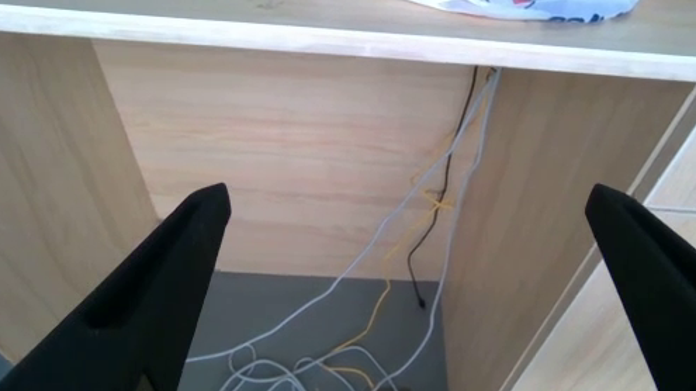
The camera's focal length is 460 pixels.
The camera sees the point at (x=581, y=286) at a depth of 49.8 cm.
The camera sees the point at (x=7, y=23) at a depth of 32.0 cm.
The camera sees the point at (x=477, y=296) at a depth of 90.1 cm.
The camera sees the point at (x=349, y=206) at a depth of 114.1 cm.
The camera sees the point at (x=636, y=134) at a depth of 41.5 cm.
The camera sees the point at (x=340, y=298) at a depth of 127.6 cm.
